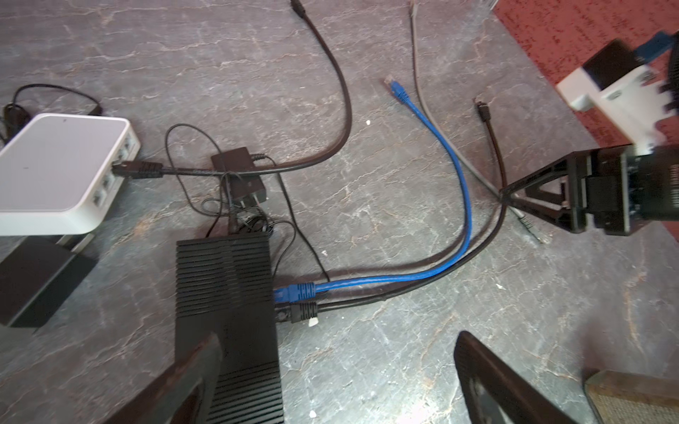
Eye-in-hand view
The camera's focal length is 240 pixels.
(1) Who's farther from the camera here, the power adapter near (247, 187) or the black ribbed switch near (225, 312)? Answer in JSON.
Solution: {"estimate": "power adapter"}
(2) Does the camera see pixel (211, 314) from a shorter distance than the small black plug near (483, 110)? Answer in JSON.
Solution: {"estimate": true}
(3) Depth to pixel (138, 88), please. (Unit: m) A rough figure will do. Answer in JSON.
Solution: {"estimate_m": 0.26}
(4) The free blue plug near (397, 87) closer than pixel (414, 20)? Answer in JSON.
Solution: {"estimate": true}
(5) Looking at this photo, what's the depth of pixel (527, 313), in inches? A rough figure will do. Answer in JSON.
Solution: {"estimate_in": 11}
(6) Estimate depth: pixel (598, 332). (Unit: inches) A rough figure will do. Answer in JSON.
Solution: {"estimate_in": 11}
